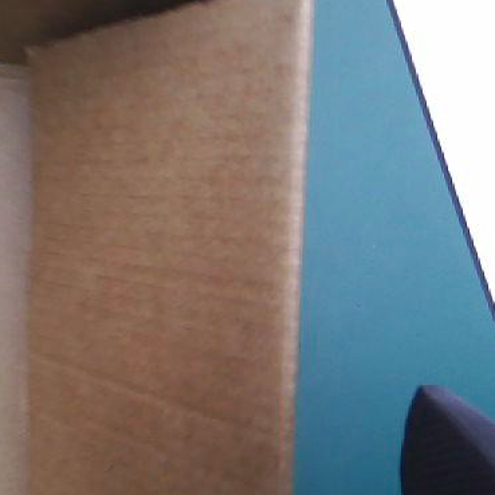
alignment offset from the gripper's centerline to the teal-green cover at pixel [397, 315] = right 2.9 inches, down 1.2 inches
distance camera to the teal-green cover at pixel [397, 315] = 9.4 inches
